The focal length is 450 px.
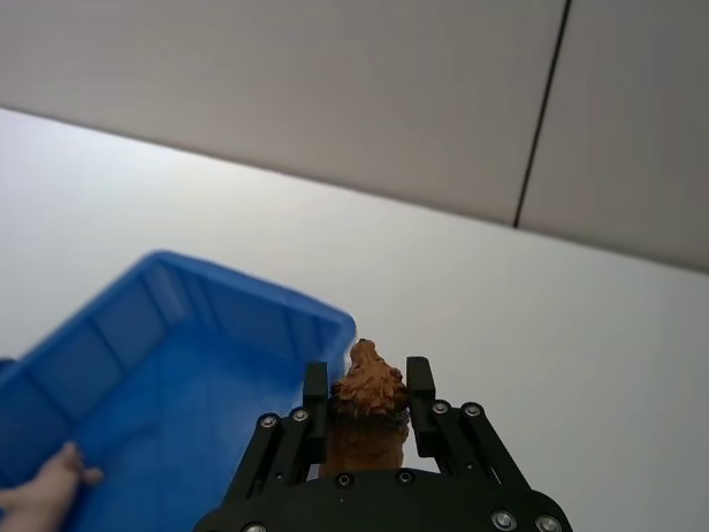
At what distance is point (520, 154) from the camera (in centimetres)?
41.6

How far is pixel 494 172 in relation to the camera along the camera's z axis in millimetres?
439

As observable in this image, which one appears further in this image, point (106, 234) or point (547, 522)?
point (106, 234)

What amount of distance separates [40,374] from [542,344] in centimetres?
35.2

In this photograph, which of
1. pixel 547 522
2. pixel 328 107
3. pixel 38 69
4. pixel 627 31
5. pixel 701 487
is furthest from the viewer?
pixel 38 69

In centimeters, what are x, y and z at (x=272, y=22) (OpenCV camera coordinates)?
(-8.3, -24.4, 44.9)

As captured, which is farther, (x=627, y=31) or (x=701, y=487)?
(x=627, y=31)

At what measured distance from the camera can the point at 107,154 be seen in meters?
0.613

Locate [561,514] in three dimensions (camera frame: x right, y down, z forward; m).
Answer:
(0.049, 0.059, 0.108)

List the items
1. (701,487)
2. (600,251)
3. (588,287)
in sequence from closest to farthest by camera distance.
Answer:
1. (701,487)
2. (588,287)
3. (600,251)

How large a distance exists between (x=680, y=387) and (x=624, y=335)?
51 mm

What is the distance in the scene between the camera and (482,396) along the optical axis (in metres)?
0.325

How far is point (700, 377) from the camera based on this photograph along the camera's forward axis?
325mm

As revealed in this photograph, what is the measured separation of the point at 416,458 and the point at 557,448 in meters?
0.095

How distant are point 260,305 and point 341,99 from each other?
0.842ft

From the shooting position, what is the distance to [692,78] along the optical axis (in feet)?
1.056

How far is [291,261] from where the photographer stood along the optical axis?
1.455 feet

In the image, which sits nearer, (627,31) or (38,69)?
(627,31)

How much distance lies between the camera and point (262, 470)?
0.452 ft

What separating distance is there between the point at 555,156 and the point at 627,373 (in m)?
0.192

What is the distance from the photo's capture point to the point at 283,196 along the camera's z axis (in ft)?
1.721

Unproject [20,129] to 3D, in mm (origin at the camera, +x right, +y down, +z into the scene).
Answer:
(-511, -209, 683)

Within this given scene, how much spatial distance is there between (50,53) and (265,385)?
0.600 meters
